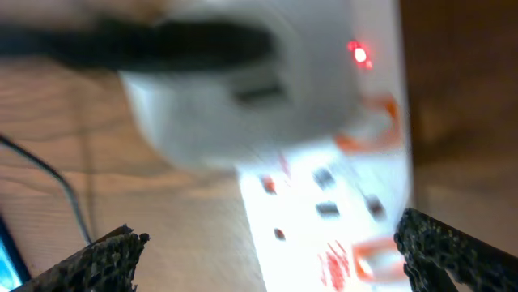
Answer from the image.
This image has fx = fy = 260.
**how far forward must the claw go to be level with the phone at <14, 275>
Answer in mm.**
118 mm

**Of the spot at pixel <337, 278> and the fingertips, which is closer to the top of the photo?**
The fingertips

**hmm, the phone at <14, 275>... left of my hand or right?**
Left

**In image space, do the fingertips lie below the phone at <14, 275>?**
No

